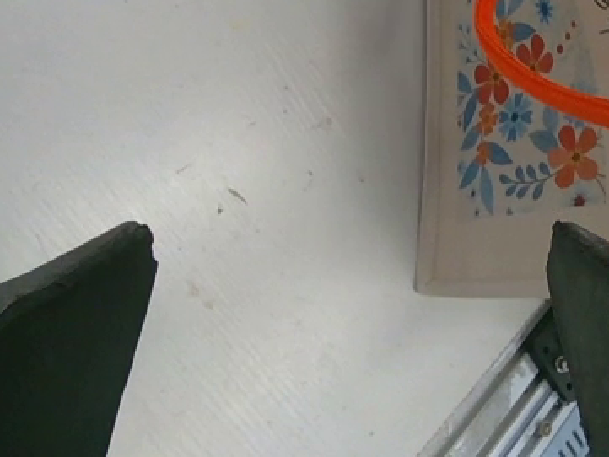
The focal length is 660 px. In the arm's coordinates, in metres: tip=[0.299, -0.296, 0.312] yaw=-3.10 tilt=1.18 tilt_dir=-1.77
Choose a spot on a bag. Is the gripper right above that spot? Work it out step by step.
Bag: at (596, 112)
Spot straight below the gripper: (111, 280)
Gap right in the image ≈ 0.205 m
Gap up in the image ≈ 0.089 m
Image right, in the arm's axes = (cos(yaw), sin(yaw)) = (cos(-3.10), sin(-3.10)) = (-0.999, -0.042)
Image up, in the arm's axes = (-sin(yaw), cos(yaw)) = (0.042, -0.999)
Move = gap right · image right + gap up · image up = 0.205 · (-0.999, -0.042) + 0.089 · (0.042, -0.999) = (-0.201, -0.098) m
Goal = tip + move = (0.299, -0.296) + (-0.201, -0.098) = (0.098, -0.394) m
Length of the move = √((-0.201)² + (-0.098)²) = 0.224 m
Lined up (within 0.02 m)? 0.224 ≥ 0.02, so no
